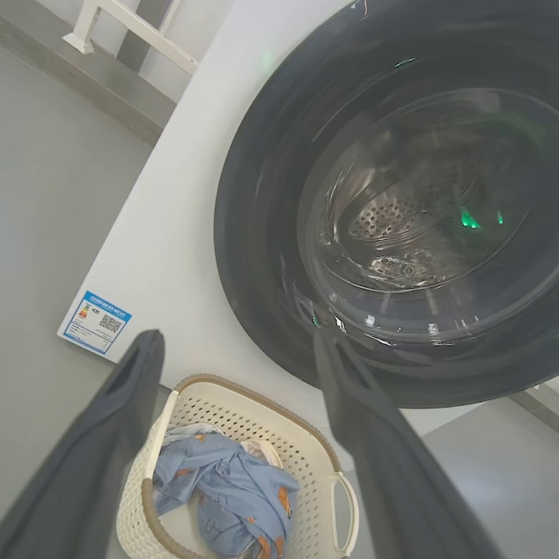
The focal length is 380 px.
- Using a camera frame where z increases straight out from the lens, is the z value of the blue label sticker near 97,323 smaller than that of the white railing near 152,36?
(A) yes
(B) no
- A
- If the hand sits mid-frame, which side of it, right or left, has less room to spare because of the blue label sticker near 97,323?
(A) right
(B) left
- B
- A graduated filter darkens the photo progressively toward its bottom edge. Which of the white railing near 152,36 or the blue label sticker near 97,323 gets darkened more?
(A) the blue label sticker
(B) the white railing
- A
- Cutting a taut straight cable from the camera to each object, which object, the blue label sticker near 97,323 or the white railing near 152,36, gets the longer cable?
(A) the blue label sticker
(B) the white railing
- B
